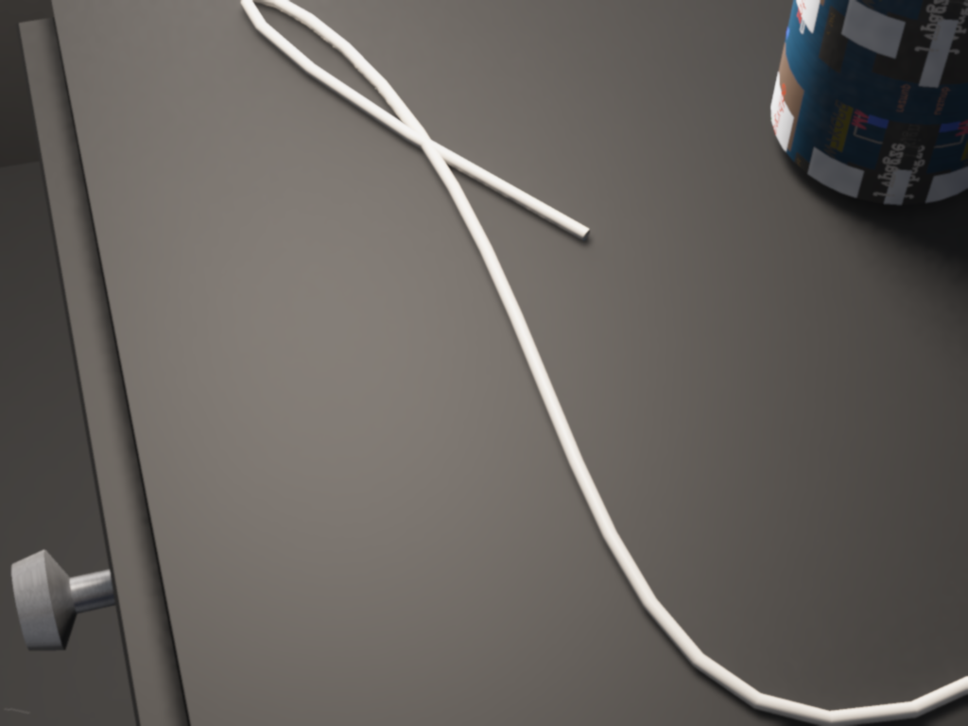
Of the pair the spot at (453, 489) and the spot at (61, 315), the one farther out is the spot at (61, 315).
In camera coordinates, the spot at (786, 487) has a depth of 16.1 inches.
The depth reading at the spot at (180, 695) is 15.3 inches.
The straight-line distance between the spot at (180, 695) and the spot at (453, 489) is 3.0 inches.
